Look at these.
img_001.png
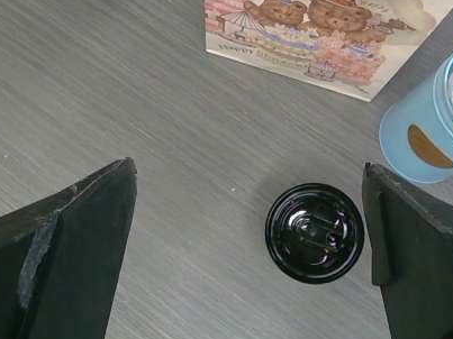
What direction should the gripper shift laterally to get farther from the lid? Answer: Left
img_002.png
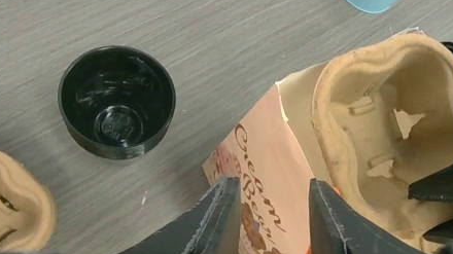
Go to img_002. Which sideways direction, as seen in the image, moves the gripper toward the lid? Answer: Left
